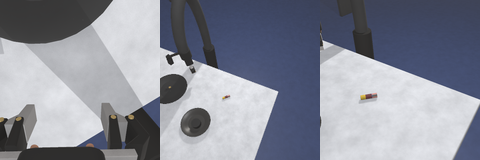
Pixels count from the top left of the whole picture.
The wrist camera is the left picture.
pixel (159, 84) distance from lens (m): 0.223
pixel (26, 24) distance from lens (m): 0.163
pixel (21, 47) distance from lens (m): 0.185
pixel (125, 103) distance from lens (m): 0.233
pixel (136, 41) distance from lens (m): 0.193
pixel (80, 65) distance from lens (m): 0.201
